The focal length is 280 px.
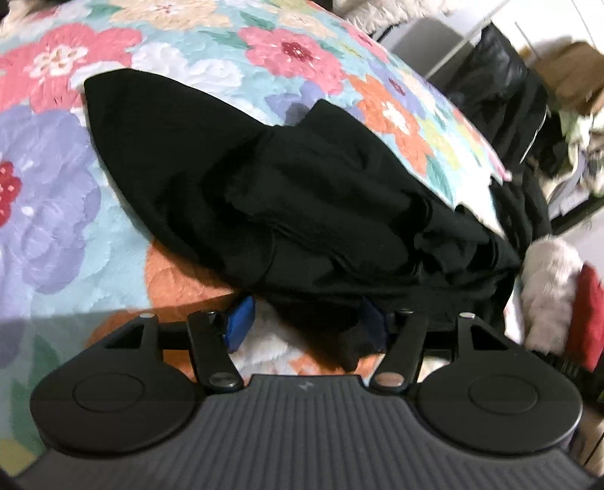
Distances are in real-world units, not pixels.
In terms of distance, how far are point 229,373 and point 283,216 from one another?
4.09 inches

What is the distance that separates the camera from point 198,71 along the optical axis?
0.21 meters

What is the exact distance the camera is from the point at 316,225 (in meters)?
0.17

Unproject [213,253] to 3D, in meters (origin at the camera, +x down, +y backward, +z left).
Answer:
(0.009, -0.137, 0.046)

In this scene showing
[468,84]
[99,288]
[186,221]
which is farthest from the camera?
[468,84]

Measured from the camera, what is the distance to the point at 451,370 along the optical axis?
0.06 m

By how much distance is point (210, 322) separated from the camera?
0.10 metres

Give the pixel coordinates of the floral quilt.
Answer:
(49,181)

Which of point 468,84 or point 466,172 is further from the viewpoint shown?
point 468,84

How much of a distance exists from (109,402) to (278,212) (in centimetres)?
12.6

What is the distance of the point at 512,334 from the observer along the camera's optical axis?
0.32 metres

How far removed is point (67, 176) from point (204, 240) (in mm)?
94

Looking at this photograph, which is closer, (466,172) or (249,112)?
(249,112)

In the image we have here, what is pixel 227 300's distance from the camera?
142 mm

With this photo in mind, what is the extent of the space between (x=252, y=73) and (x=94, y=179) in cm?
19.0

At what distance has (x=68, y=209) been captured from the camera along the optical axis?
11.1 cm

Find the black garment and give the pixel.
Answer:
(302, 196)

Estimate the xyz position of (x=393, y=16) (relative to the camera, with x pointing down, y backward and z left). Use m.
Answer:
(-0.697, -0.655, -0.282)

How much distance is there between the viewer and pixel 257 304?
0.496 ft
